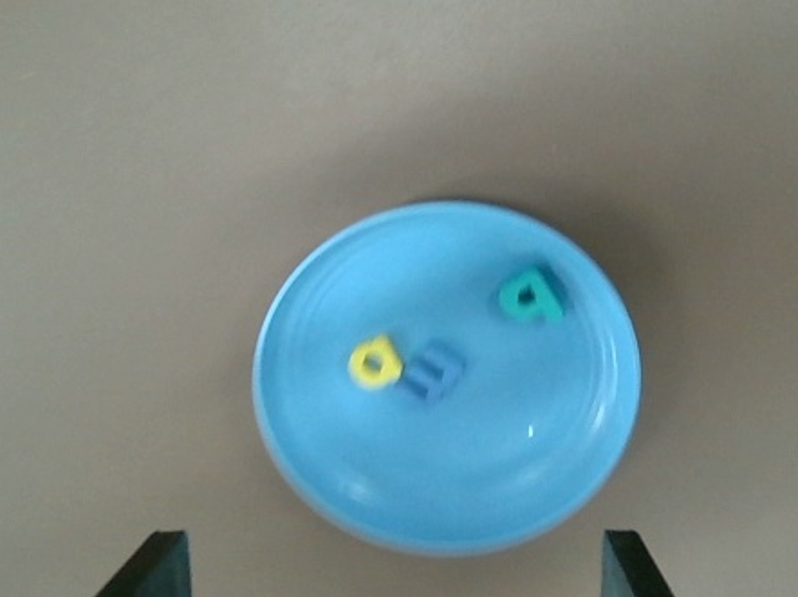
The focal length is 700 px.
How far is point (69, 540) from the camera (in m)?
0.417
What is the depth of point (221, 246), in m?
0.360
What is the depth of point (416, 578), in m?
0.423
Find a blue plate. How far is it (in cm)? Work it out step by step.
Location: (475, 459)
Opposite edges: (253, 378), (640, 378)
Size in pixels = 640 - 253 = 387 px
Physical size ≈ 19.6 cm
Depth = focal length · physical size / size in pixels = 700 · 19.6 / 387 = 35.5 cm
